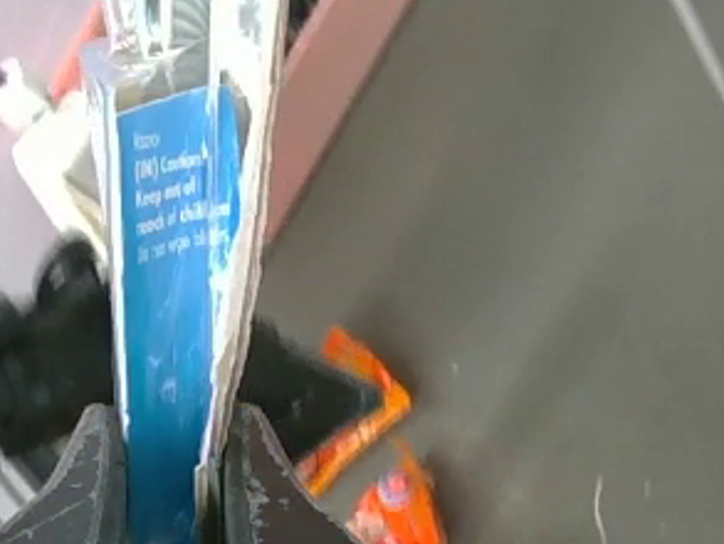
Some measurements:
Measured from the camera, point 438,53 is 26.9 inches away.
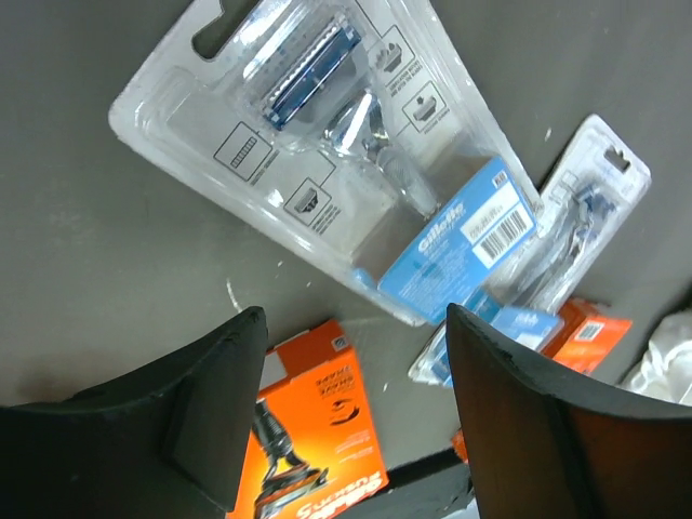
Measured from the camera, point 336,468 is 10.8 inches away.
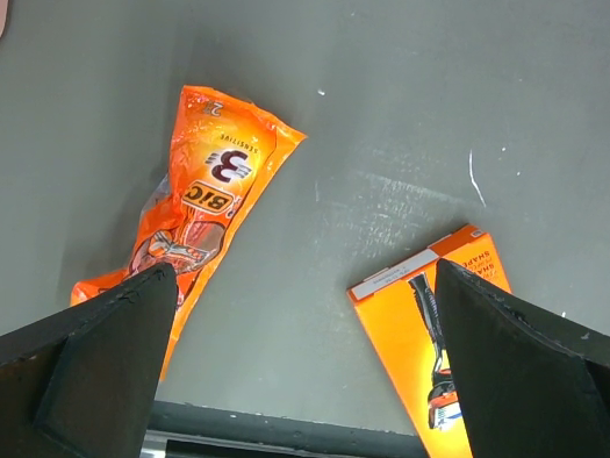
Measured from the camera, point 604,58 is 11.7 inches away.
